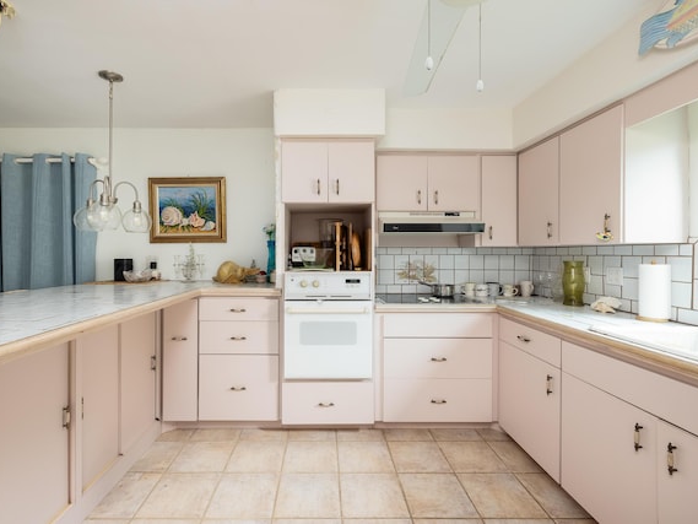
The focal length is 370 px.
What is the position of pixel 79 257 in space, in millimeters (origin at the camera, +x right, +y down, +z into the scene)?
(-2264, -40, 3009)

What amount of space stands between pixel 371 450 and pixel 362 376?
45 cm

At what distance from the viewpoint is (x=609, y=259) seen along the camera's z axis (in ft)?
7.67

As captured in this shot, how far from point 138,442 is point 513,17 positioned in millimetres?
3033

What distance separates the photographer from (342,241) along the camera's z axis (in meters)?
2.60

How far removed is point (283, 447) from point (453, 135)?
8.12ft

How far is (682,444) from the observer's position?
1.19 m

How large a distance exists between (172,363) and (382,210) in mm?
1865

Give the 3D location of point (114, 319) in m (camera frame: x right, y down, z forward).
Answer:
(-0.87, 0.21, 1.34)

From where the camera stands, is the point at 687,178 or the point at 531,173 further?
the point at 531,173

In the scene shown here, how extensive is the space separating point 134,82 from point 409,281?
8.01 feet

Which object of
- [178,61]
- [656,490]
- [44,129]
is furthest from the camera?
[44,129]

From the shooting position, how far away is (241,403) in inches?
99.3

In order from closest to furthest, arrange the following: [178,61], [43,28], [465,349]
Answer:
[43,28]
[178,61]
[465,349]

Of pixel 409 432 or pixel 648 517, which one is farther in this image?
pixel 409 432

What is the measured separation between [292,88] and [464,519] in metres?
2.60

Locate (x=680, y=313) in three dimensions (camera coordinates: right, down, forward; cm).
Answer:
(161, 25, 183)

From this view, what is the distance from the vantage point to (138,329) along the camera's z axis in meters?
2.21

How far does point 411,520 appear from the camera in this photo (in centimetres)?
169

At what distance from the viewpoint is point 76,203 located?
118 inches

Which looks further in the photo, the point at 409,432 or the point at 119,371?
the point at 409,432

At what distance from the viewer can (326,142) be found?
251 cm

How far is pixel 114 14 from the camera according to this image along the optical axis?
5.45ft
